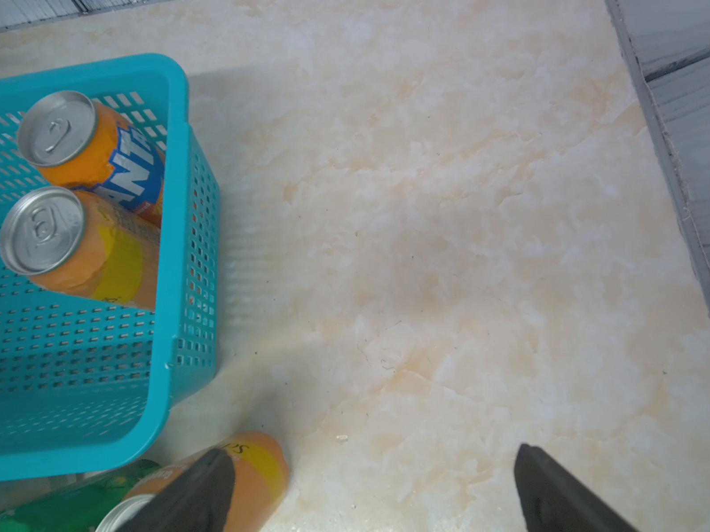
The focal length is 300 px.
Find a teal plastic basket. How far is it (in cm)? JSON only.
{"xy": [75, 372], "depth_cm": 28.3}
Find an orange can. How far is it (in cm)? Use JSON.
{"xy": [75, 242], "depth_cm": 17.7}
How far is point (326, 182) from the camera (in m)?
0.300
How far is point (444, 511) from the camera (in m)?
0.232
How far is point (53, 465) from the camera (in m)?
0.166
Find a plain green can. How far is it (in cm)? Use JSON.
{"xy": [72, 508], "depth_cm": 18.2}
